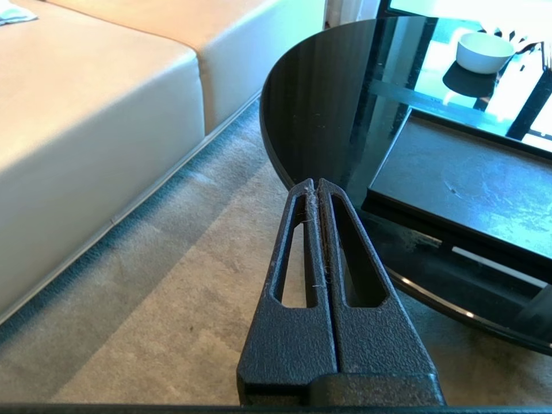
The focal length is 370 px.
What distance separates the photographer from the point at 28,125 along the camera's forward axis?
0.651m

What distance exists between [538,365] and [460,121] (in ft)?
1.880

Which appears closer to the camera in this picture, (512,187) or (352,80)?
(512,187)

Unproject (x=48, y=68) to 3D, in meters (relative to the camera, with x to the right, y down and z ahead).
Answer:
(-0.464, -0.282, 0.785)

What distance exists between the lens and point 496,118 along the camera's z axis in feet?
2.312

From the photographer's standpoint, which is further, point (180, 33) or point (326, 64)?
point (180, 33)

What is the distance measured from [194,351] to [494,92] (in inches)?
32.80

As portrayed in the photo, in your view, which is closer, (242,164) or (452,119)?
(452,119)

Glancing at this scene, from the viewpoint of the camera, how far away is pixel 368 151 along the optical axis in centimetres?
61.6

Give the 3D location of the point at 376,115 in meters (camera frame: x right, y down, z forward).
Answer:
(0.183, -0.166, 0.691)

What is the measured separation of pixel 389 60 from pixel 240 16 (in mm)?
462

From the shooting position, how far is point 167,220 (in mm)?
1074

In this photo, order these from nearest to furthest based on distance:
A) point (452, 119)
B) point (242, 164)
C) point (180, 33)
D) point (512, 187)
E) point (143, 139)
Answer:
1. point (512, 187)
2. point (452, 119)
3. point (143, 139)
4. point (180, 33)
5. point (242, 164)

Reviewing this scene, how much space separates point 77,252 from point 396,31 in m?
0.920

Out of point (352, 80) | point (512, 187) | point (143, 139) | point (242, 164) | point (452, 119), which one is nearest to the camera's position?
point (512, 187)

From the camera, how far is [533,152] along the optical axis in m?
0.618

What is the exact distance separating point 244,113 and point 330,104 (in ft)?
2.557

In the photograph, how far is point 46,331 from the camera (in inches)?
32.88

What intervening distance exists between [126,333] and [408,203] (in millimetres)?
669

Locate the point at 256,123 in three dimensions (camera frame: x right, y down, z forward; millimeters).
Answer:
(-70, -302, 1392)

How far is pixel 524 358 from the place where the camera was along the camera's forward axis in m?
0.822

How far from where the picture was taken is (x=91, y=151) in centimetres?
73.8

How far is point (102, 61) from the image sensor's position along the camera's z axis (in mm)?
828
